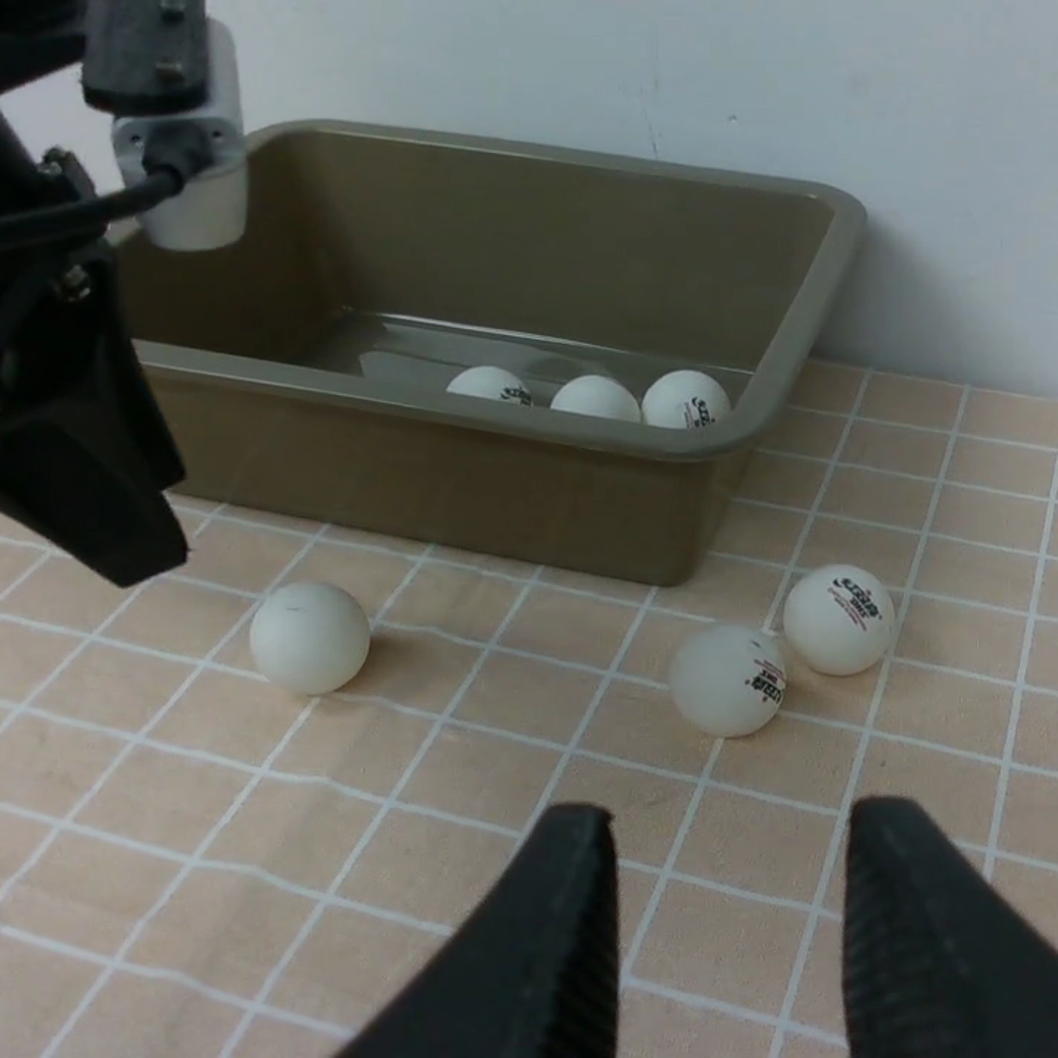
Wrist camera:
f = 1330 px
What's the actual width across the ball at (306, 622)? That'd be about 4.0 cm.
